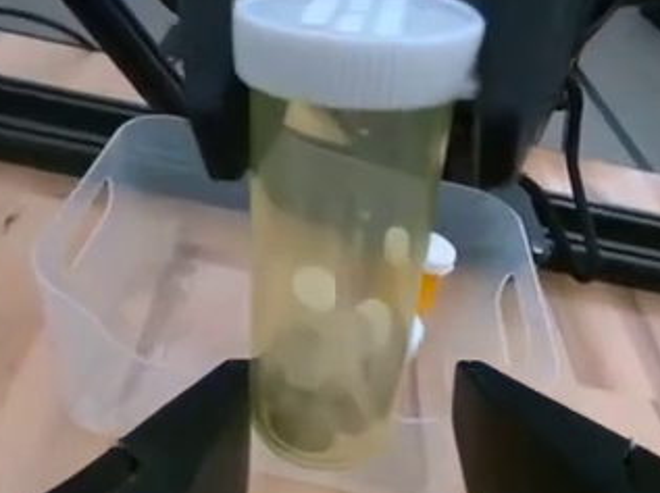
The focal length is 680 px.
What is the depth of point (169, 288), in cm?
35.3
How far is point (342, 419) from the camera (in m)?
0.090
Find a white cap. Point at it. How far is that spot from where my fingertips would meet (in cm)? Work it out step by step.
Where the fingertips would meet: at (362, 386), depth ≈ 10.9 cm
White cap: at (350, 44), depth ≈ 6.1 cm
Ahead = object depth - fingertip depth = 6.1 - 10.9 = -4.8 cm
Right of the fingertips ≈ -0.6 cm
Down from the fingertips ≈ -3.9 cm
Total distance = √(ahead² + right² + down²) = √((-4.8)² + (-0.6)² + (-3.9)²) = 6.2 cm
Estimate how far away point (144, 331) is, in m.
0.326
